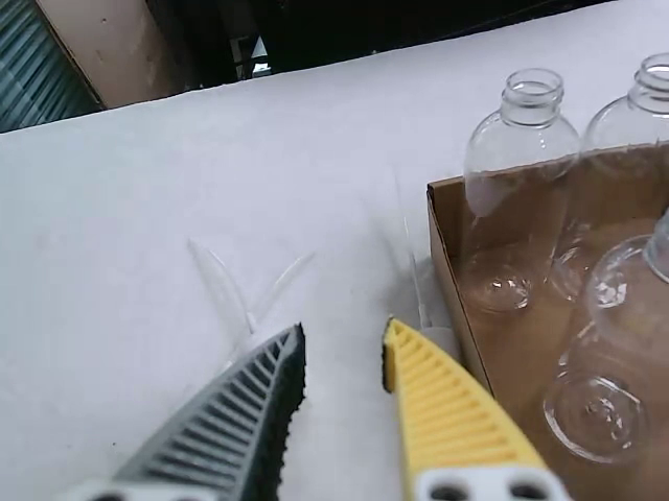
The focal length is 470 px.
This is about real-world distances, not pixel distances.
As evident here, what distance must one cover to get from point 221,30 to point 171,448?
1231 mm

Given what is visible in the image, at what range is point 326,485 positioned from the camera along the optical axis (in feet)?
0.638

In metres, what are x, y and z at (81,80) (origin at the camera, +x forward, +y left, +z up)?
(0.864, 0.463, 0.311)

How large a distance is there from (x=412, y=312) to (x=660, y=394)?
0.109 metres

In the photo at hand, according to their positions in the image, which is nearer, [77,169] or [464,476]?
[464,476]

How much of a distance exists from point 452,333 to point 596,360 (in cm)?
6.2

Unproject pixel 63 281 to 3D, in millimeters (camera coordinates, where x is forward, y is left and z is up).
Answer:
(299, 171, -19)

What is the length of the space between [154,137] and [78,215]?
0.093 meters

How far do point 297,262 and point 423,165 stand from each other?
0.109 meters

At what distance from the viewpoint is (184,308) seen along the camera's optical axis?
26.8cm

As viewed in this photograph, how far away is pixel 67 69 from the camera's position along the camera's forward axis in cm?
86.3

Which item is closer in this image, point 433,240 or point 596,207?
point 596,207

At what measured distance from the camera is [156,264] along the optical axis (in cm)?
29.5

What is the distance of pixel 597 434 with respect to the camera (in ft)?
0.616

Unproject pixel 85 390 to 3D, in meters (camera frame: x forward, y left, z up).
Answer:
(0.244, 0.128, -0.072)

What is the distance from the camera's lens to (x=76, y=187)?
36.4 centimetres

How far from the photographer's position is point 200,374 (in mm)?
239

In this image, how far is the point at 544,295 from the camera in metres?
0.233

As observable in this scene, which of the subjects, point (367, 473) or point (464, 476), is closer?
point (464, 476)

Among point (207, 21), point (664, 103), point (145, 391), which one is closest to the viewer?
point (664, 103)

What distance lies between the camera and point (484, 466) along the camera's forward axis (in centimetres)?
8.3

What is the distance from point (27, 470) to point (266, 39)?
1.672 ft

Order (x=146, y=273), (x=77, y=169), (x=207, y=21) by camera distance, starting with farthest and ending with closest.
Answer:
(x=207, y=21) → (x=77, y=169) → (x=146, y=273)
